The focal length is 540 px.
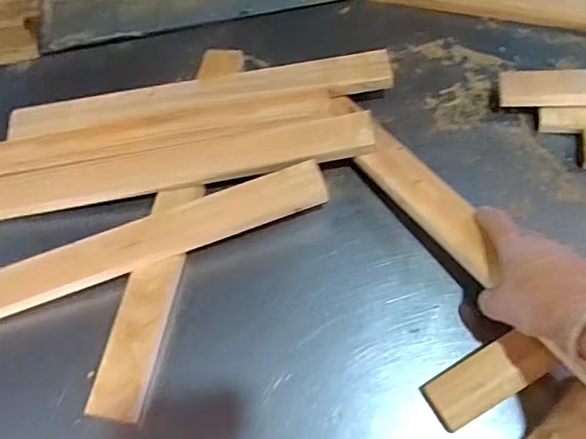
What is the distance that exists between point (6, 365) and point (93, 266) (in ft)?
0.44

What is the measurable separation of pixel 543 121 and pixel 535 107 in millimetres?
20

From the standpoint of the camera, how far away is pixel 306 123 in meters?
0.66

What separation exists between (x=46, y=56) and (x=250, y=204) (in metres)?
0.42

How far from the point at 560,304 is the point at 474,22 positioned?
0.51 m

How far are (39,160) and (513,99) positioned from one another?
23.87 inches

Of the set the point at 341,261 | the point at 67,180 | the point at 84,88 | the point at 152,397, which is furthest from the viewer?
the point at 84,88

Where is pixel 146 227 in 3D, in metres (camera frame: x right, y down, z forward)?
(-0.166, 0.009, 0.628)

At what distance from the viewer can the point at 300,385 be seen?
22.12 inches

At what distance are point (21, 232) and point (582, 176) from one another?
27.36 inches

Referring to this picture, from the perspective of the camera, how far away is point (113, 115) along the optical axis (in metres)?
0.71

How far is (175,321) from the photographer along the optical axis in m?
0.60

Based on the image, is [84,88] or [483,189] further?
[84,88]

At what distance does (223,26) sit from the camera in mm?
821

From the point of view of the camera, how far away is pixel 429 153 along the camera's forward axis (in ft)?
2.26

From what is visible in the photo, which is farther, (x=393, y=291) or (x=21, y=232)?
(x=21, y=232)

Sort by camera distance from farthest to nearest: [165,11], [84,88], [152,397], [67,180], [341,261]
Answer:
[165,11], [84,88], [67,180], [341,261], [152,397]

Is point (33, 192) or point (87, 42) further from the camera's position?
point (87, 42)

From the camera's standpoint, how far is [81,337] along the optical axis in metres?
0.60

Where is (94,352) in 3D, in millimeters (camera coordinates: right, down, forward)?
(-211, 143, 593)

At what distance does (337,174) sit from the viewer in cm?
67.8

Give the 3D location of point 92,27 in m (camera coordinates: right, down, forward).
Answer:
(-0.306, -0.293, 0.848)

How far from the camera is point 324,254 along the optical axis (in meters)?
0.63
